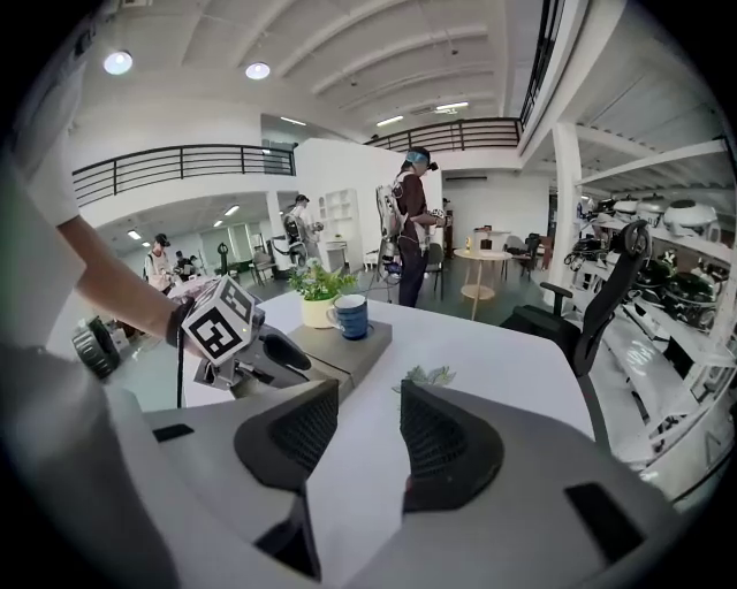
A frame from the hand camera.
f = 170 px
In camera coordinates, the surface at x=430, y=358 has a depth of 380 millimetres.
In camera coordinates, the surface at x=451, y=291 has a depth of 2506 millimetres.
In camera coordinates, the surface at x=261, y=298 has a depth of 3038 millimetres.
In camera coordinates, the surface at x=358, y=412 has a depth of 270 millimetres.
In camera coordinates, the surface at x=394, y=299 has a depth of 2494 millimetres.
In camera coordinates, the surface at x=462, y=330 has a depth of 462 millimetres.
